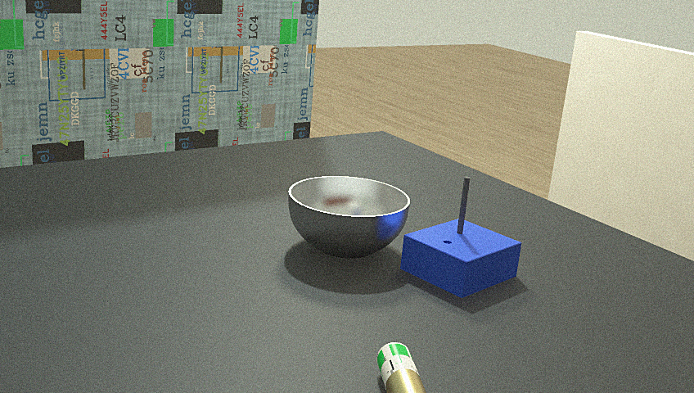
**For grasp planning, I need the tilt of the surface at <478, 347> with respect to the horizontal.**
Roughly 0 degrees.

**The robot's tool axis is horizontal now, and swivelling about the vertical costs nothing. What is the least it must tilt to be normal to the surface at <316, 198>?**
Roughly 16 degrees.

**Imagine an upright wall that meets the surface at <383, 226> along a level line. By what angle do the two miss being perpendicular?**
Roughly 85 degrees.

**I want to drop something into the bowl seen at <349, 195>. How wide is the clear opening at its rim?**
Roughly 8 cm.

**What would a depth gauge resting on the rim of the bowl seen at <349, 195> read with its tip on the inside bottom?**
Roughly 4 cm.

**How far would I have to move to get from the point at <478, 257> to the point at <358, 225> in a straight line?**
Roughly 8 cm.

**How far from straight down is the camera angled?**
Roughly 71 degrees.

